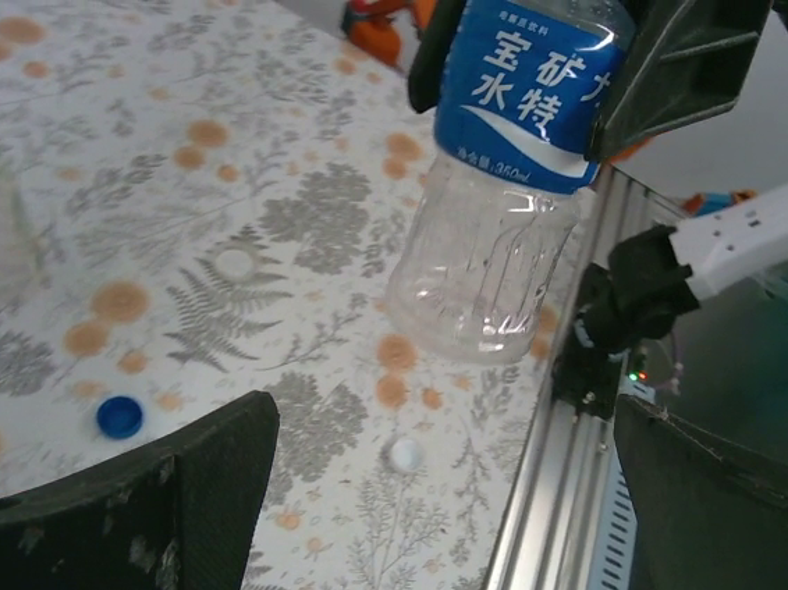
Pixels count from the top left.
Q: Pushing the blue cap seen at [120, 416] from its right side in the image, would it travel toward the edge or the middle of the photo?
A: the edge
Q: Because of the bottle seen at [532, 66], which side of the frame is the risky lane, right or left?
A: right
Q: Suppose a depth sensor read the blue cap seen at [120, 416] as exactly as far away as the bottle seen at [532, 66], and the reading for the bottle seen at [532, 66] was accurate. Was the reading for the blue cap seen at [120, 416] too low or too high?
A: too low
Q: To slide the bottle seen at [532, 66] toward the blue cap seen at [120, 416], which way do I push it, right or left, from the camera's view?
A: left
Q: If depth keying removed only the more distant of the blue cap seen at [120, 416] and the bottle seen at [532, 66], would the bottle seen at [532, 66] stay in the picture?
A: yes
